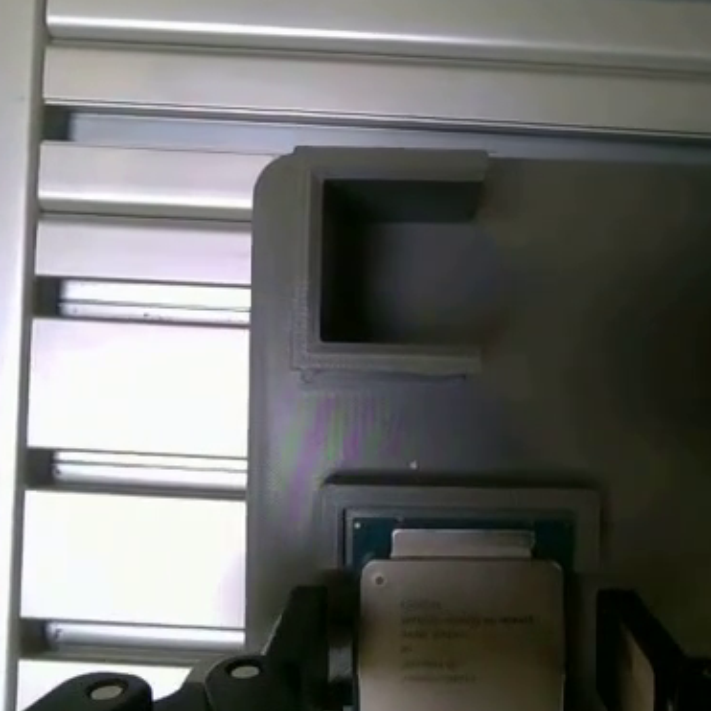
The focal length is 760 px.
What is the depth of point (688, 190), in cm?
16.6
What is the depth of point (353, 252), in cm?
16.5
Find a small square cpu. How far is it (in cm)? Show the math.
Location: (462, 596)
Opposite edges: (355, 641), (566, 645)
Size in the image = sqrt((566 - 355)^2 + (645 - 641)^2) = 211 px
Physical size: about 4.3 cm
Distance from the camera = focal length * physical size / size in the image = 760 * 4.3 / 211 = 15.5 cm
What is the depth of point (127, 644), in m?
0.176
